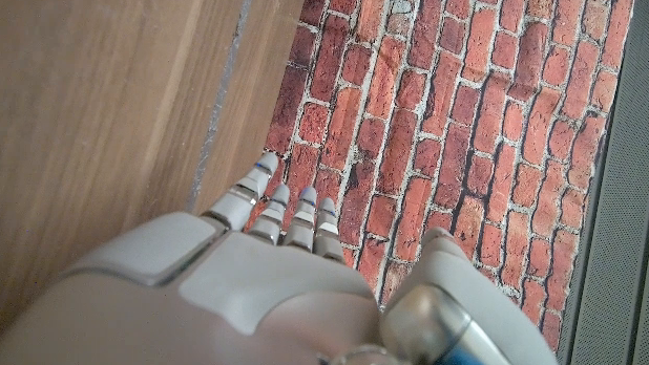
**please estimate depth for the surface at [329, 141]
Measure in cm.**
54.8

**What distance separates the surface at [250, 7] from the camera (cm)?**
28.6

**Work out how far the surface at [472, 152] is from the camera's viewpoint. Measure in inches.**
22.2

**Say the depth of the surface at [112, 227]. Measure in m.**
0.163

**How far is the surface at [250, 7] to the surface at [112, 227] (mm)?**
257

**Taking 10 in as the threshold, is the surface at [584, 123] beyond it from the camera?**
Yes

